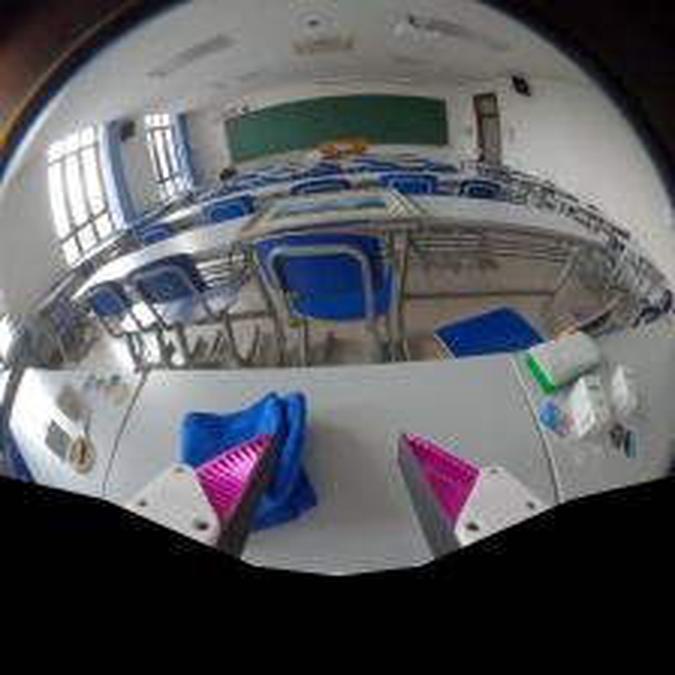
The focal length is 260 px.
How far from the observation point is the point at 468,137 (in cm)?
457.6

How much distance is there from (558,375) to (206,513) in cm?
39.2

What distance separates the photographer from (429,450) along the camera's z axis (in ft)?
0.38

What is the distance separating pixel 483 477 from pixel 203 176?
7622mm

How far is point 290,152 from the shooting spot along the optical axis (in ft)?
16.69

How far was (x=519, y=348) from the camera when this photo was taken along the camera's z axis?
753 mm

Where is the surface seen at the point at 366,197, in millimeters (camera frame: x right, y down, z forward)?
(120, -588, 1002)

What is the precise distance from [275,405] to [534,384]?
1.115 feet

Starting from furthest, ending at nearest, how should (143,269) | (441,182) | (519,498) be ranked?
(441,182) → (143,269) → (519,498)

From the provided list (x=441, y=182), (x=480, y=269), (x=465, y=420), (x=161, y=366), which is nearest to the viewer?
(x=465, y=420)

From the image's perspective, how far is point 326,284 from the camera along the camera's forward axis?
0.78m

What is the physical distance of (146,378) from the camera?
37.8 cm

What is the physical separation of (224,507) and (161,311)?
1.38 meters

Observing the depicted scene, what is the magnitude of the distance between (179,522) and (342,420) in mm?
252

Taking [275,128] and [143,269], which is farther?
[275,128]

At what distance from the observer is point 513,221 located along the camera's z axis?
77.8cm

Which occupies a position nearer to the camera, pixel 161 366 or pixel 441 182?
pixel 161 366

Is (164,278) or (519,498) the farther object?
(164,278)

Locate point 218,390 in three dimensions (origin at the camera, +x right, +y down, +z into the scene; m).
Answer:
(-0.170, 0.077, 0.345)

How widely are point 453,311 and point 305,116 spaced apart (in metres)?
5.91

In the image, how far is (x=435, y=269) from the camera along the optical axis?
2.02 m

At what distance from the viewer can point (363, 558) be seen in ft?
0.57

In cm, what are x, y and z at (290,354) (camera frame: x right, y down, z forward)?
(-26.4, 9.9, 147.1)
